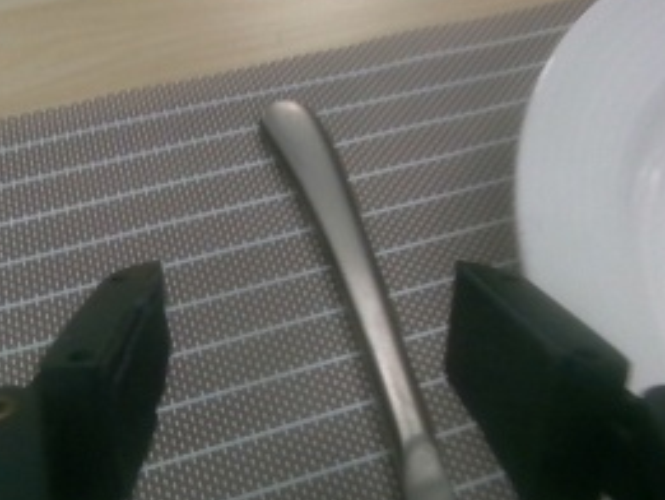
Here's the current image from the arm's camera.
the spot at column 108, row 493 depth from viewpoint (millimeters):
76
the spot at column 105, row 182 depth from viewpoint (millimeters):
156
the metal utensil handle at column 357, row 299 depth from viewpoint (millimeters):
150
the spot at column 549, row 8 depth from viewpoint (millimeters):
208
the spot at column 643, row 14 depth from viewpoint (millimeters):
164
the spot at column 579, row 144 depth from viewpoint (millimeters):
145
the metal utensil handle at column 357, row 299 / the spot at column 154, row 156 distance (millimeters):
74
